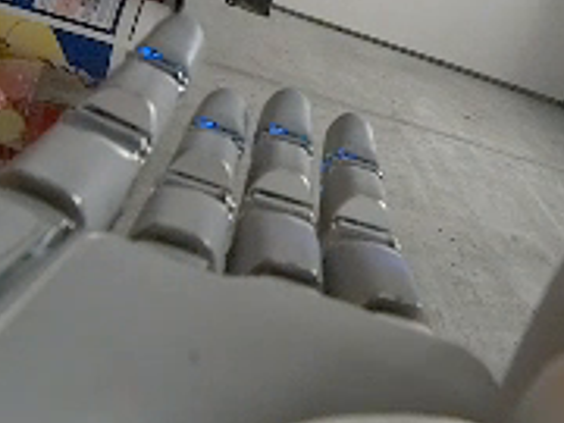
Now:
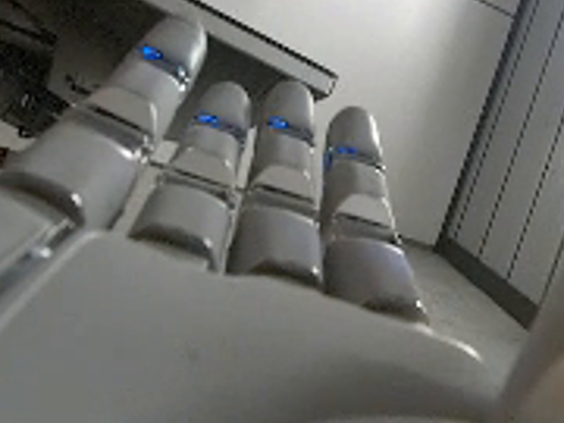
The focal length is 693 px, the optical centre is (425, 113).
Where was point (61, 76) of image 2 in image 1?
out of view
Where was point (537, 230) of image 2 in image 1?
out of view
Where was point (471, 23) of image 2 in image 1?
out of view
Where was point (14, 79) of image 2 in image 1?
out of view
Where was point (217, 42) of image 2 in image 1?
out of view
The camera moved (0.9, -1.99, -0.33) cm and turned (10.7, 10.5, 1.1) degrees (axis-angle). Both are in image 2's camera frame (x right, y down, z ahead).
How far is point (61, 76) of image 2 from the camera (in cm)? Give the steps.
In image 1: out of view, so can't triangulate
Estimated depth ≈ 88.1 cm
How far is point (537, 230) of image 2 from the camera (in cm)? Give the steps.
In image 1: out of view, so can't triangulate
Estimated depth ≈ 215.9 cm
